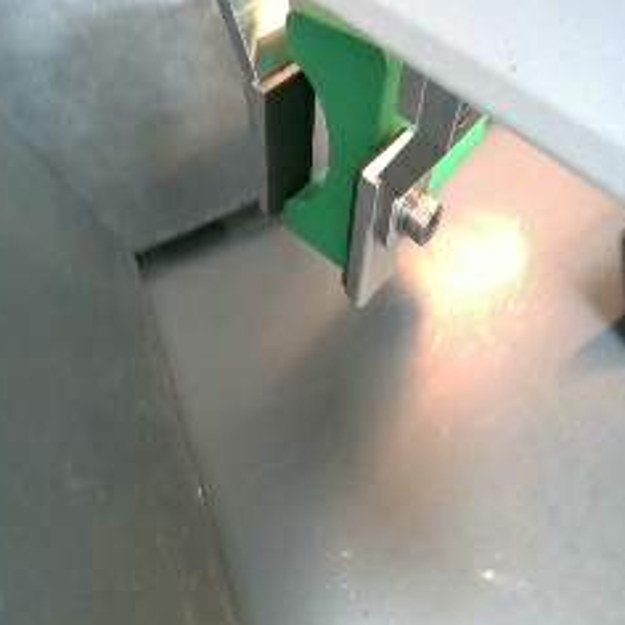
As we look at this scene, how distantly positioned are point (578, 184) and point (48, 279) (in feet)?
0.977

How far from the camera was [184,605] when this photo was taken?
0.404 feet

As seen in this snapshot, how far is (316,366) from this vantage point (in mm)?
194

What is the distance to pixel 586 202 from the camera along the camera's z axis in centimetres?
26.0

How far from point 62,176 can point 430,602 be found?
0.703 feet

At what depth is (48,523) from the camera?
0.105 meters

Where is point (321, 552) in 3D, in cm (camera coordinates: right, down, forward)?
(0.3, 6.7, 15.5)

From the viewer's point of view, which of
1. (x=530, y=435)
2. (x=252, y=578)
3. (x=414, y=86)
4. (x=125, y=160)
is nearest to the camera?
(x=414, y=86)

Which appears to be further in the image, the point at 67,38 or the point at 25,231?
the point at 67,38

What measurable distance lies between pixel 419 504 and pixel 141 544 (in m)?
0.104

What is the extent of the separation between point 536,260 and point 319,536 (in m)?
0.167

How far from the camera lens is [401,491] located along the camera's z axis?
168 mm

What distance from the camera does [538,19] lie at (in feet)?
0.208

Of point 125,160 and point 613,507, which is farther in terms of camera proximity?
point 125,160

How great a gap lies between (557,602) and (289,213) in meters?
0.146

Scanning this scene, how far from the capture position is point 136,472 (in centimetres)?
13.6

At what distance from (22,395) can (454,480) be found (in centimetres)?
15.7

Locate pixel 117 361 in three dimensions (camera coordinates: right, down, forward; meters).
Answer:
(-0.076, 0.014, 0.158)

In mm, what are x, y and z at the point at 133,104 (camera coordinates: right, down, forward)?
(-91, -80, 208)

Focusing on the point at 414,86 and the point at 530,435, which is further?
the point at 530,435

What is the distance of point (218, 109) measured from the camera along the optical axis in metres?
0.224

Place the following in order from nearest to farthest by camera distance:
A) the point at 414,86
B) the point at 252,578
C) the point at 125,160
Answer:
1. the point at 414,86
2. the point at 252,578
3. the point at 125,160

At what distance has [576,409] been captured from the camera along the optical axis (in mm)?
190
